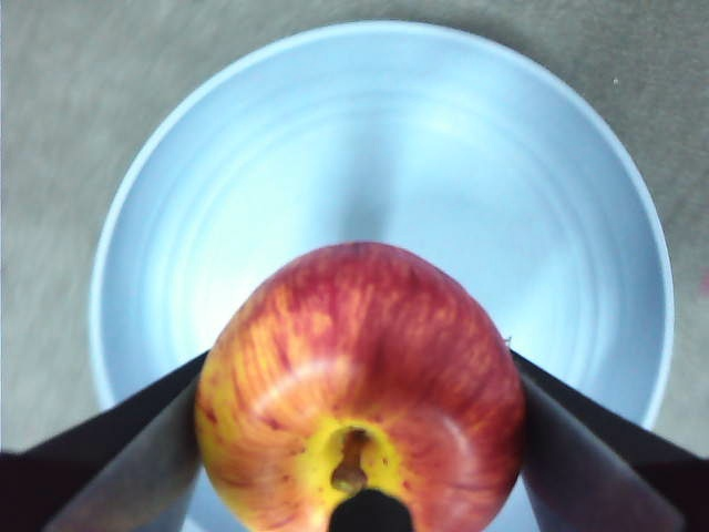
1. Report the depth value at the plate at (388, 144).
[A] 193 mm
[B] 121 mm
[A]
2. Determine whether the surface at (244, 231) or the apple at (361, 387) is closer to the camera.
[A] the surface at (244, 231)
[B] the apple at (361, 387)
[B]
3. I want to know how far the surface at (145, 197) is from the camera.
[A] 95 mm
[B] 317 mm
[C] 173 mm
[C]
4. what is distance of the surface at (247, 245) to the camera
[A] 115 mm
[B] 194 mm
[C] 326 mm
[B]
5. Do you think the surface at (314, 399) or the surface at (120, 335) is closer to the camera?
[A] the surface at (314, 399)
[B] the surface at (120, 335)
[A]
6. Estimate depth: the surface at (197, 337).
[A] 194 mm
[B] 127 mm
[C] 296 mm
[A]
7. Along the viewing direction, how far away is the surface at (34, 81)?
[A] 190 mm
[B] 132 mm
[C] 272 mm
[A]
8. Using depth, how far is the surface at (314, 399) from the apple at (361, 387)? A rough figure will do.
8 mm
